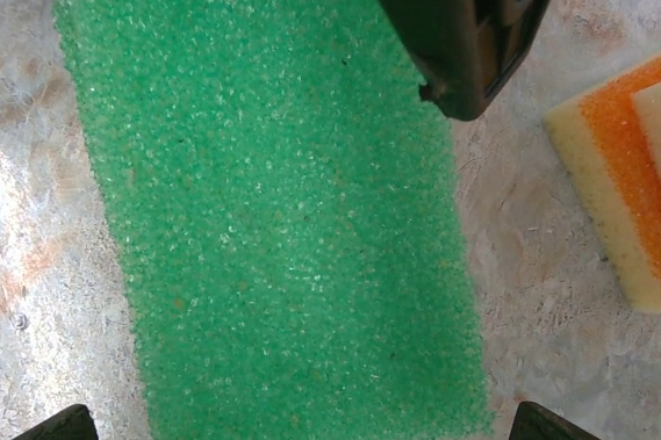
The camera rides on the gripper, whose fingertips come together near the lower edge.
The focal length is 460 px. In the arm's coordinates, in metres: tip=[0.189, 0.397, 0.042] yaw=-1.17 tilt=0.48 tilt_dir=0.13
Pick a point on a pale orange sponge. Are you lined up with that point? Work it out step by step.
Pale orange sponge: at (595, 129)
Where the gripper would land: (287, 390)
Gap right in the picture ≈ 0.083 m
Gap up in the picture ≈ 0.070 m
Picture right, in the arm's axes = (cos(yaw), sin(yaw)) = (cos(-1.17), sin(-1.17)) = (0.390, -0.921)
Picture up, in the arm's axes = (-sin(yaw), cos(yaw)) = (0.921, 0.390)
Move = gap right · picture right + gap up · picture up = 0.083 · (0.390, -0.921) + 0.070 · (0.921, 0.390) = (0.097, -0.049) m
New position = tip + move = (0.189, 0.397) + (0.097, -0.049) = (0.286, 0.348) m
Distance to move = √(0.097² + (-0.049)²) = 0.109 m
Lined up (within 0.02 m)? 0.109 ≥ 0.02, so no
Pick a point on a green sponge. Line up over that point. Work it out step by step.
Green sponge: at (272, 158)
Where the gripper would land: (287, 390)
Gap right in the picture ≈ -0.004 m
Gap up in the picture ≈ 0.063 m
Picture right, in the arm's axes = (cos(yaw), sin(yaw)) = (cos(-1.17), sin(-1.17)) = (0.390, -0.921)
Picture up, in the arm's axes = (-sin(yaw), cos(yaw)) = (0.921, 0.390)
Move = gap right · picture right + gap up · picture up = -0.004 · (0.390, -0.921) + 0.063 · (0.921, 0.390) = (0.056, 0.028) m
New position = tip + move = (0.189, 0.397) + (0.056, 0.028) = (0.245, 0.425) m
Distance to move = √(0.056² + 0.028²) = 0.063 m
Lined up before the move (within 0.02 m)? 0.063 ≥ 0.02, so no
